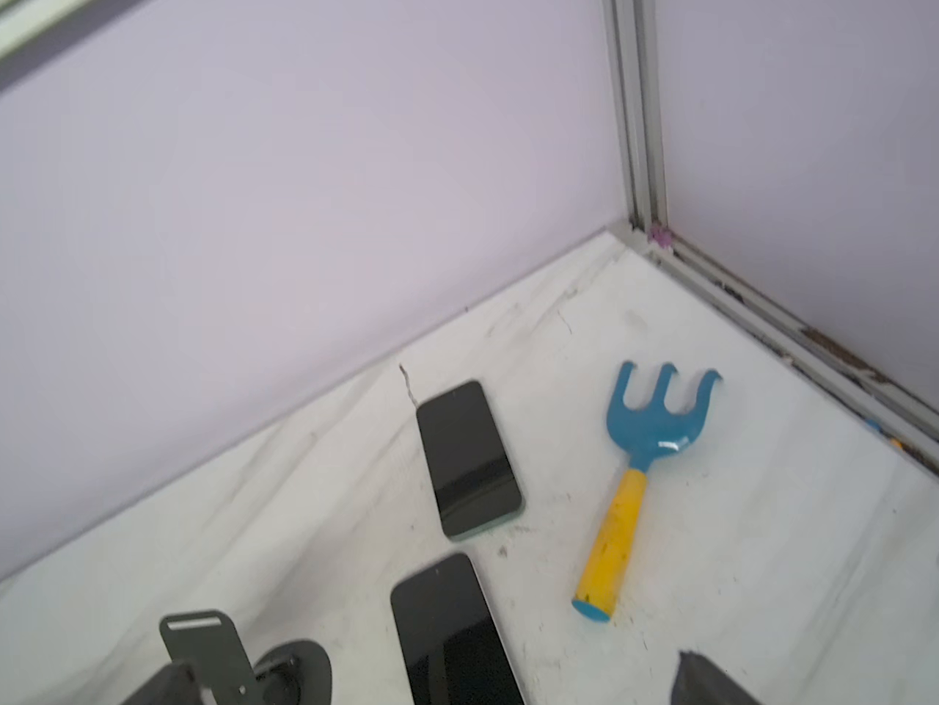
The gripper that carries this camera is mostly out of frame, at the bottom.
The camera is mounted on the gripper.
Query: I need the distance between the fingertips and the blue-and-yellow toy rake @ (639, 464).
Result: around 30.9 cm
